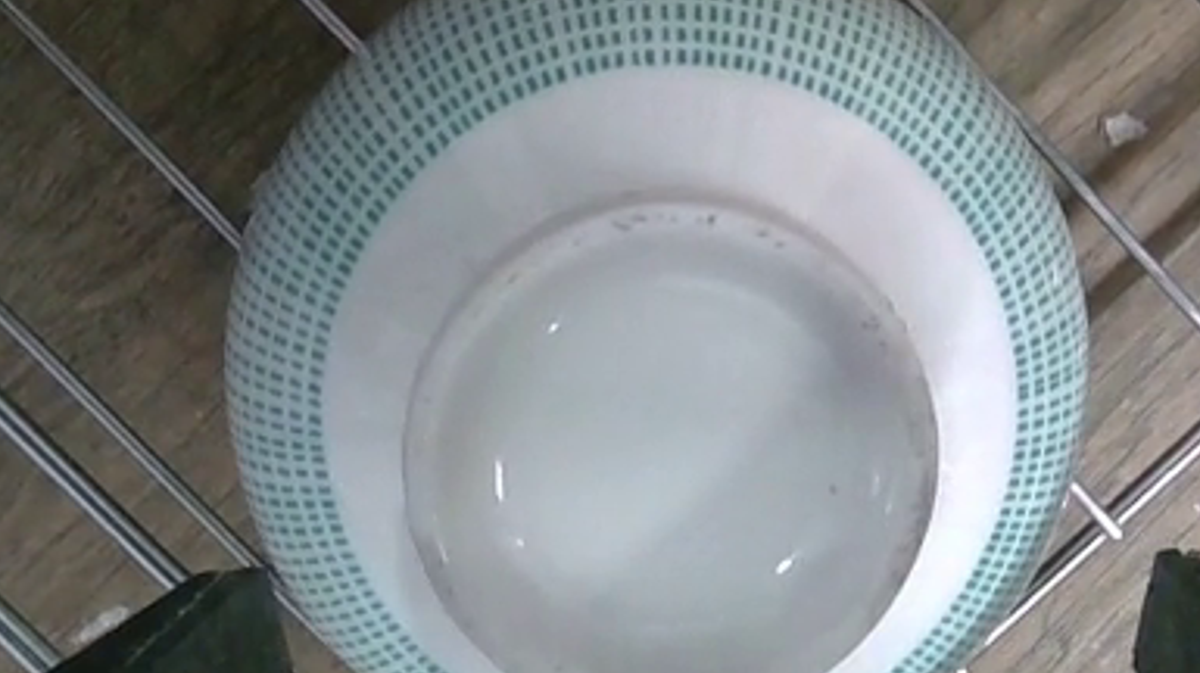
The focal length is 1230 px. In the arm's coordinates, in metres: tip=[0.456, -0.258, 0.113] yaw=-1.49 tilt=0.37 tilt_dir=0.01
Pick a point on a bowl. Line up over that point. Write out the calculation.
Bowl: at (656, 356)
Spot straight below the gripper: (707, 567)
Error right in the image ≈ -0.004 m
Error up in the image ≈ 0.020 m
Image right, in the arm's axes = (cos(yaw), sin(yaw)) = (cos(-1.49), sin(-1.49)) = (0.081, -0.997)
Image up, in the arm's axes = (-sin(yaw), cos(yaw)) = (0.997, 0.081)
Move = error right × image right + error up × image up = -0.004 × (0.081, -0.997) + 0.020 × (0.997, 0.081) = (0.020, 0.006) m
Target = tip + move = (0.456, -0.258) + (0.020, 0.006) = (0.476, -0.252) m
Length of the move = √(0.020² + 0.006²) = 0.021 m
Lined up before moving (within 0.02 m)? 0.021 ≥ 0.02, so no
